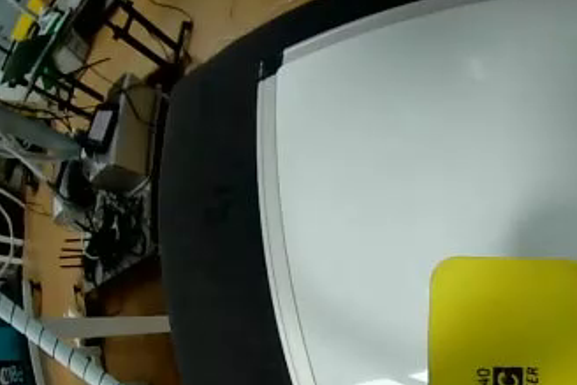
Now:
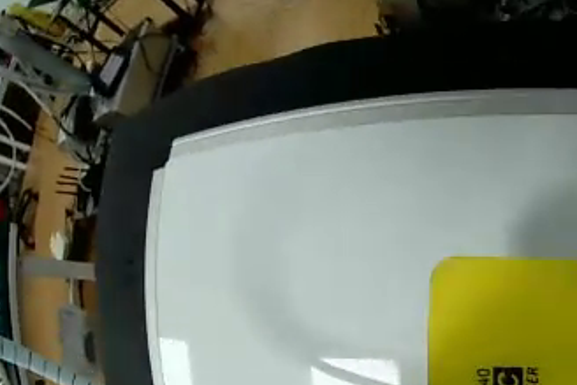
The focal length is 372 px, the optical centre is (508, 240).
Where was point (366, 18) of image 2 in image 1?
hidden
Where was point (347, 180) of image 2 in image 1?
[519, 28]
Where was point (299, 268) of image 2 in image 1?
[492, 96]
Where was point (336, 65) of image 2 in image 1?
out of view
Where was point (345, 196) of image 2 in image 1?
[522, 38]
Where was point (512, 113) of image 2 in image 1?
out of view
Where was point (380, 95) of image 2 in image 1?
out of view
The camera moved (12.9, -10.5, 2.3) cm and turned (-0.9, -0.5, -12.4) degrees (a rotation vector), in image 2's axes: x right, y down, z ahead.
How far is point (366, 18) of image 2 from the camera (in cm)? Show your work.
In image 1: hidden, so can't triangulate
Depth ≈ 103.0 cm
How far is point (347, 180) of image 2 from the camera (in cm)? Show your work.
In image 1: (519, 28)
Lens distortion: too large to triangulate
Depth ≈ 19.2 cm
